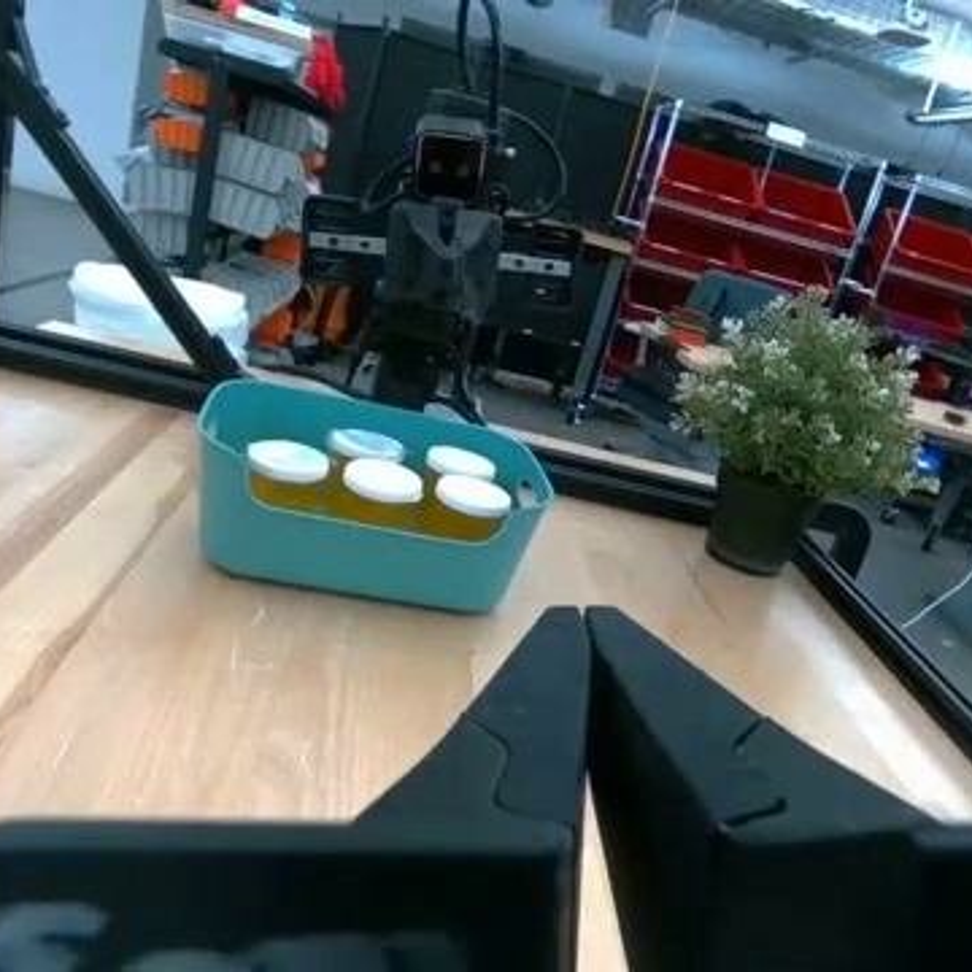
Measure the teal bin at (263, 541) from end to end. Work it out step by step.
Actual size ≈ 18.2 cm
Opposite edges: (201, 469), (533, 530)
Apparent size = √((533 − 201)² + (530 − 469)²) = 338 px
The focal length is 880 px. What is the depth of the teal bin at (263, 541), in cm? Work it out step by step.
Distance from the camera = focal length × actual size / apparent size = 880 × 18.2 / 338 = 47.4 cm
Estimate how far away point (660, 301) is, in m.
4.22
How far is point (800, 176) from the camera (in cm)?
433.0
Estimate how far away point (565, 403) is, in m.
4.43
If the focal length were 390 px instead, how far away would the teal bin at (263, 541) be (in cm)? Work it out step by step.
Distance from the camera = focal length × actual size / apparent size = 390 × 18.2 / 338 = 21.0 cm
